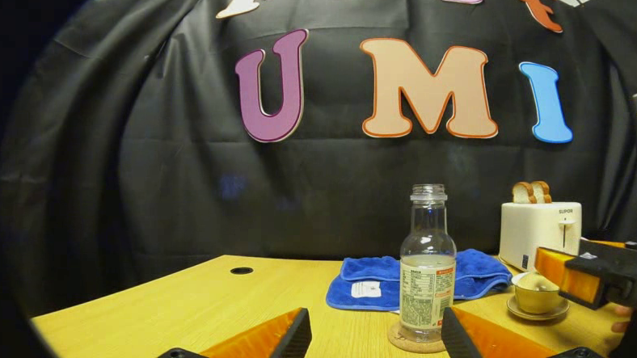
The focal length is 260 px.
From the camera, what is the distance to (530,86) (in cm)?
50.3

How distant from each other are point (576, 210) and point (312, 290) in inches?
21.23

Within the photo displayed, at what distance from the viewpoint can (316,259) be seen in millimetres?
671

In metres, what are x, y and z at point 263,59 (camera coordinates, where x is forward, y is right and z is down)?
(0.644, -0.171, -0.376)

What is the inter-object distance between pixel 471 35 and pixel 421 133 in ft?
1.32

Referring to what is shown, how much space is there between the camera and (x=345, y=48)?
624mm

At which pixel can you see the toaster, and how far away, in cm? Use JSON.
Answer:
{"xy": [540, 233], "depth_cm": 32.6}

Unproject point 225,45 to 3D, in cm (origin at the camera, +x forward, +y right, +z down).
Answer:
(73.4, -34.1, -51.1)

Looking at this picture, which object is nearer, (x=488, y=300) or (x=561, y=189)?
(x=488, y=300)

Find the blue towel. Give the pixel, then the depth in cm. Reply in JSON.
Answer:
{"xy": [377, 284], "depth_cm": 42.6}

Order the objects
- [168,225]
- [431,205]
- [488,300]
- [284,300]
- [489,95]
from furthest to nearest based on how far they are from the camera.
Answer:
1. [168,225]
2. [489,95]
3. [284,300]
4. [488,300]
5. [431,205]

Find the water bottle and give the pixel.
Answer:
(428, 271)

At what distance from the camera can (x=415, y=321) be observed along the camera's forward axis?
0.23 meters

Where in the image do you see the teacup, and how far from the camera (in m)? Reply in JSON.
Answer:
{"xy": [536, 293], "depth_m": 0.200}

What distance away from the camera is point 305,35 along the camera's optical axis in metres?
0.52

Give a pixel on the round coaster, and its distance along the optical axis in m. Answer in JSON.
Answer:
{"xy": [415, 339], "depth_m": 0.228}

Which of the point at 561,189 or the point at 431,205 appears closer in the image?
the point at 431,205

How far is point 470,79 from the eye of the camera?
0.54 meters

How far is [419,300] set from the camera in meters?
0.23

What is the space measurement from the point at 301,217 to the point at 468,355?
2.002 feet

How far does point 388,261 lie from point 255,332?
0.47 meters

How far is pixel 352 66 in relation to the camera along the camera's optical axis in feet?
2.02
